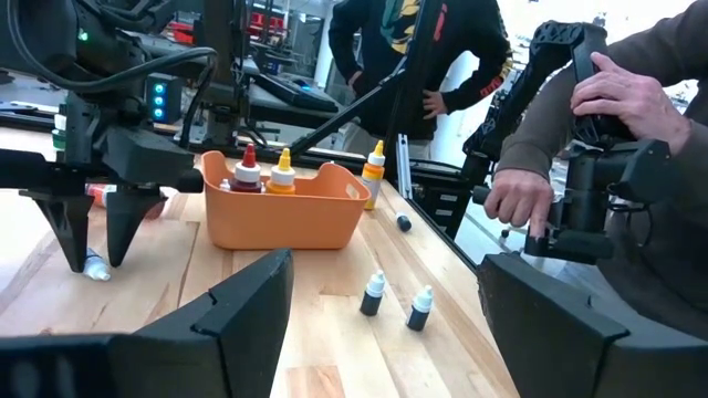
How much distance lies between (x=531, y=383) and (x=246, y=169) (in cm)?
39.6

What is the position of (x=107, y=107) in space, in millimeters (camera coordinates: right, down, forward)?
(-207, -79, 295)

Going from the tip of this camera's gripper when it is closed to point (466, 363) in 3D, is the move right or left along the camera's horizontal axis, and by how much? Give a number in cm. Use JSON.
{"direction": "right", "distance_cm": 9.8}

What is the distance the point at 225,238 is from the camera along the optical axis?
0.417 m

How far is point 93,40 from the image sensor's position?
267mm

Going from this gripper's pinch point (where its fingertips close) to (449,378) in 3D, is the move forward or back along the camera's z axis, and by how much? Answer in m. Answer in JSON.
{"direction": "forward", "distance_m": 0.219}

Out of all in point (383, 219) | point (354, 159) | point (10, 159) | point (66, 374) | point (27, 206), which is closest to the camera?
point (66, 374)

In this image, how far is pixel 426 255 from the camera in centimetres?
52.4

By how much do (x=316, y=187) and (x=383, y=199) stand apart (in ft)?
0.476

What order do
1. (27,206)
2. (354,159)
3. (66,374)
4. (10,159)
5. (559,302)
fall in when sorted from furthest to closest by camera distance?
(354,159), (27,206), (10,159), (559,302), (66,374)

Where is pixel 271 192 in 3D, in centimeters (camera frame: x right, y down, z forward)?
(-10.8, -1.2, 45.3)

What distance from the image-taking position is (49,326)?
284 mm

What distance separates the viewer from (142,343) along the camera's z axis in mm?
40

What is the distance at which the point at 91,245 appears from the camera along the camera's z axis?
38.1 cm

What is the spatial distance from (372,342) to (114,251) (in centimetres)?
26.3

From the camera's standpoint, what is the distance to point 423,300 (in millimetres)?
365

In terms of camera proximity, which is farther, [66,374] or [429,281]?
[429,281]

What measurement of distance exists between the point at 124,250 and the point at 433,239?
416 mm

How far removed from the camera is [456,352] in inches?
14.29

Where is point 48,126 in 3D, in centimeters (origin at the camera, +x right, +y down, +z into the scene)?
(-55.8, -13.6, 63.9)

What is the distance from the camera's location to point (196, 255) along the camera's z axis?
41.0cm

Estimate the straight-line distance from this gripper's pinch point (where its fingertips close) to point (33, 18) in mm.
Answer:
305

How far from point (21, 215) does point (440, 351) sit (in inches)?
19.17

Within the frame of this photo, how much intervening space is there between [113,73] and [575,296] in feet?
1.137

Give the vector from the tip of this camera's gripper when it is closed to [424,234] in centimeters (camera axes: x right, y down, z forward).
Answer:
(9.8, 3.4, 46.8)

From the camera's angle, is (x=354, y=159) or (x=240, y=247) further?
(x=354, y=159)

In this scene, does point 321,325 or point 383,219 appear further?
point 383,219
